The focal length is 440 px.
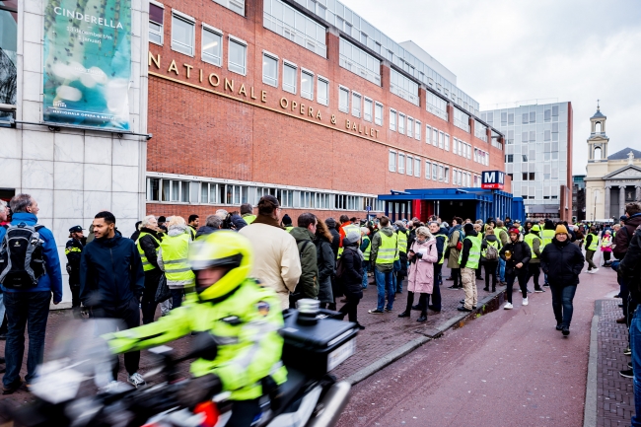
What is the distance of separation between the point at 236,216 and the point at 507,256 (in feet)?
21.4

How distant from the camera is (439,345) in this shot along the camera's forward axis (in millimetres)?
7348

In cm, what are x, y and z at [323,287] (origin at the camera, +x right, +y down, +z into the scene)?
(6, 123, 738)

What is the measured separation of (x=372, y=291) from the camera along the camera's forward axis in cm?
1248

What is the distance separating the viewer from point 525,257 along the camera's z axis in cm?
1039

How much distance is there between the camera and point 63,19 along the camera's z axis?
31.3ft

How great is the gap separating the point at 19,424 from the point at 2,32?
34.7 feet

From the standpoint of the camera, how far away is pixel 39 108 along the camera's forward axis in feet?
30.9

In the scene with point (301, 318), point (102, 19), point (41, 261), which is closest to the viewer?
point (301, 318)

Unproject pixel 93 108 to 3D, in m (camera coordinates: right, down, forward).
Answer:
(-5.14, -2.36, 10.02)

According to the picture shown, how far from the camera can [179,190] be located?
18328mm

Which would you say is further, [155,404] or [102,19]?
[102,19]

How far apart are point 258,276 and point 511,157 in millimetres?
78636

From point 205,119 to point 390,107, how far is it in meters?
18.6

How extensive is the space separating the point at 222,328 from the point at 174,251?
4.28 metres

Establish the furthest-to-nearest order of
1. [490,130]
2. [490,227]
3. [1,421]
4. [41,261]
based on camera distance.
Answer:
1. [490,130]
2. [490,227]
3. [41,261]
4. [1,421]

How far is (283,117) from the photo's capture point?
2383 centimetres

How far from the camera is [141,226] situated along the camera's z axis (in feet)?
23.7

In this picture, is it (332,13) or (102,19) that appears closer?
(102,19)

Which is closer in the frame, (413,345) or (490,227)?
(413,345)

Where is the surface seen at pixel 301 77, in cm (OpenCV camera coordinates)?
(-110, -775, 2522)

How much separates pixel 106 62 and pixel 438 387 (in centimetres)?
965

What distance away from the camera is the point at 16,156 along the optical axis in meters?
9.20
